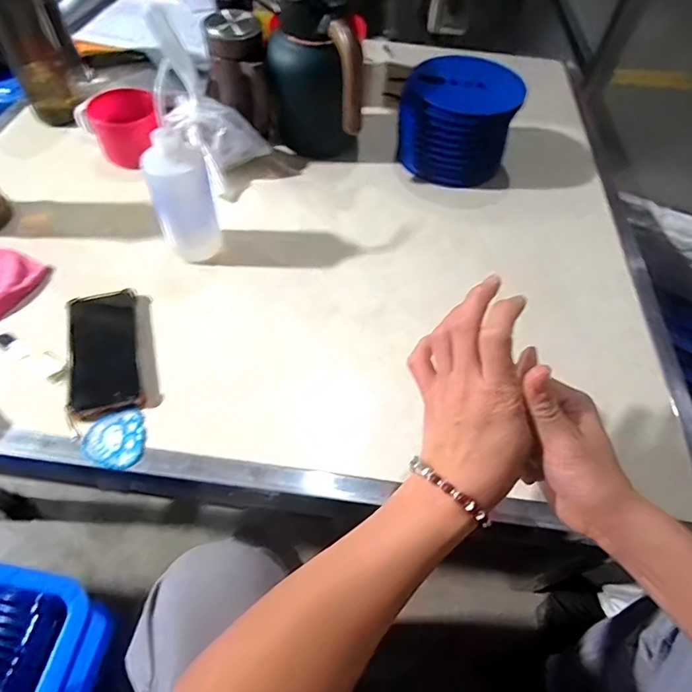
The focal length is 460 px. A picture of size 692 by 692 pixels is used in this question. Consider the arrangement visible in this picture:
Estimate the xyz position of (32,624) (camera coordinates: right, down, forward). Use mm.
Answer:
(-425, 377, 629)

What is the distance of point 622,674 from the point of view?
52.4cm

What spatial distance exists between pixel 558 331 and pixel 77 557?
2.966 ft

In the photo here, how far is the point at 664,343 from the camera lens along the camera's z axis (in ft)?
1.94

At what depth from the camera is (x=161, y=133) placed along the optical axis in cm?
50.3

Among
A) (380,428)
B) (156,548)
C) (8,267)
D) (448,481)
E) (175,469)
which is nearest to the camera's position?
(448,481)

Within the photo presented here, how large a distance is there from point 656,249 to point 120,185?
101.9 centimetres

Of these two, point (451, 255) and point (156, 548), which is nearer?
point (451, 255)

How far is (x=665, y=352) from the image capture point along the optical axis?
585mm

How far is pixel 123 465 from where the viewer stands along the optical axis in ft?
1.49

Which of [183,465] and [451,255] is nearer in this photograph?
[183,465]

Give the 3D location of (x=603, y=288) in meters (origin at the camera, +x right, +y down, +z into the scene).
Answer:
(0.349, -0.078, 0.630)

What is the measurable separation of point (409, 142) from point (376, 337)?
0.34 meters

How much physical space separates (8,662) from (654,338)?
3.066 feet

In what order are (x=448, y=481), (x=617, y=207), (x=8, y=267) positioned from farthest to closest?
1. (x=617, y=207)
2. (x=8, y=267)
3. (x=448, y=481)

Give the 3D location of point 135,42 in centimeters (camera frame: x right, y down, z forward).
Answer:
(-39.5, -57.0, 87.2)

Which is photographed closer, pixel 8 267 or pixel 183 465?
pixel 183 465

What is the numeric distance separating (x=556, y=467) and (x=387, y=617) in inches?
6.15

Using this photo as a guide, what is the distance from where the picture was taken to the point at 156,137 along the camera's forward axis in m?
0.50

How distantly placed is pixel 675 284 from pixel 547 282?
22.06 inches

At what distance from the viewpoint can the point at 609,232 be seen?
68.2cm

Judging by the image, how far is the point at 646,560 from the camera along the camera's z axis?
0.32 meters

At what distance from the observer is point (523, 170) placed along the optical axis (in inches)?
30.71
